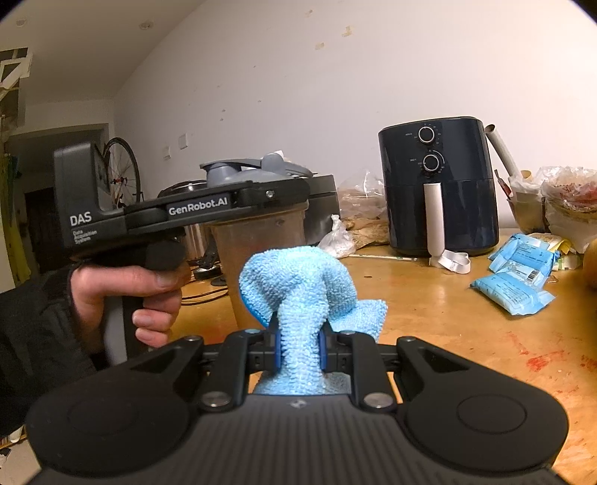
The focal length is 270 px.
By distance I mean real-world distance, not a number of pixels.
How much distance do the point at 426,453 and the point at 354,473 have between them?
14mm

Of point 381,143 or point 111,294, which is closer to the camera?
point 111,294

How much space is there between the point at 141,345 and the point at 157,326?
25mm

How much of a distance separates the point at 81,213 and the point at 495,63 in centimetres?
115.0

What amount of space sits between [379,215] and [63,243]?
85.2 cm

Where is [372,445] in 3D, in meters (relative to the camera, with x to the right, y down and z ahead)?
(0.014, 0.036, 0.041)

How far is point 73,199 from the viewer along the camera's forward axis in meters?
0.133

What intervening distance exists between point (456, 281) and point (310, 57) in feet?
3.636

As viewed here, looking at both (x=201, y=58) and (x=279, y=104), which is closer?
(x=279, y=104)

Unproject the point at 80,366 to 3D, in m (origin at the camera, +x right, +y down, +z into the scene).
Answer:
(-0.153, 0.081, 0.139)

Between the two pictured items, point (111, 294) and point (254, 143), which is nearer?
point (111, 294)

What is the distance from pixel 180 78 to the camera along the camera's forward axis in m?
1.514

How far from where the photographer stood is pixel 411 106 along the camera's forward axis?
850 millimetres

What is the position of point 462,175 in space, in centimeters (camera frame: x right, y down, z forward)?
(32.8, -15.2, 46.3)

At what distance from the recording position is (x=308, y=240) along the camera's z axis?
682mm

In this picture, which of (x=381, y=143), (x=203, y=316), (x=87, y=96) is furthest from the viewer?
(x=87, y=96)

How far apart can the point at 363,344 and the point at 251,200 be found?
0.103 meters

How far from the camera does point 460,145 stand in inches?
17.78

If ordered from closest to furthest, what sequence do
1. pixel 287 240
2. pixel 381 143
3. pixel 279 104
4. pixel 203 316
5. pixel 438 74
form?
pixel 287 240 → pixel 203 316 → pixel 381 143 → pixel 438 74 → pixel 279 104

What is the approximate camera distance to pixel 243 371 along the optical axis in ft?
0.226

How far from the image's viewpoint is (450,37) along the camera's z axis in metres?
0.663

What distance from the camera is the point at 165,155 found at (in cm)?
178.6

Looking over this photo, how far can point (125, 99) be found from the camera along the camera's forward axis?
6.710ft
